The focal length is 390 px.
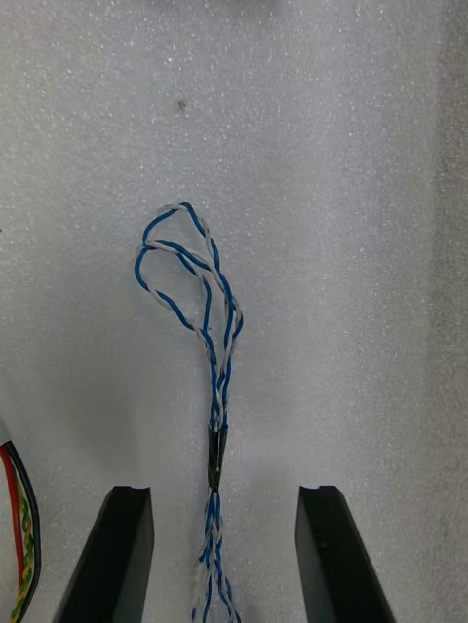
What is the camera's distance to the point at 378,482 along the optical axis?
0.450 ft

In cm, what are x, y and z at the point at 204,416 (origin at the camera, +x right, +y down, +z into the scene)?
(-0.6, 3.1, 11.5)

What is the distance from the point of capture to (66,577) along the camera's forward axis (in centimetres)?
12.2

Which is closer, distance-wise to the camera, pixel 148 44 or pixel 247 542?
pixel 148 44

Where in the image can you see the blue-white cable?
(209, 320)

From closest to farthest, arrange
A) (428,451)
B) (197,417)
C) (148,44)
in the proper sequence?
(148,44) → (197,417) → (428,451)

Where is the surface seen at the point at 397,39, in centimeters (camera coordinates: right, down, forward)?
(4.3, -6.9, 9.6)

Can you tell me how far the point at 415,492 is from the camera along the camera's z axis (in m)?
0.14

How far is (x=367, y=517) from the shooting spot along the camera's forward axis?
5.55 inches

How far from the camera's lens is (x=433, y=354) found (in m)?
0.13

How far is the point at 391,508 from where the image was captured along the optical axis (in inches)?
5.60

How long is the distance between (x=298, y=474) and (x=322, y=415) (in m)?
0.02

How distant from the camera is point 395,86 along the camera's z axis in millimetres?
99

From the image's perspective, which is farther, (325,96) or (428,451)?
(428,451)

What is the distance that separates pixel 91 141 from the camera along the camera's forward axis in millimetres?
89

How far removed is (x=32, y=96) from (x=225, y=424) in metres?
0.10

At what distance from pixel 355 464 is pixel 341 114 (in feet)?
0.36

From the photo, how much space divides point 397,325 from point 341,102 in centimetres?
6.6
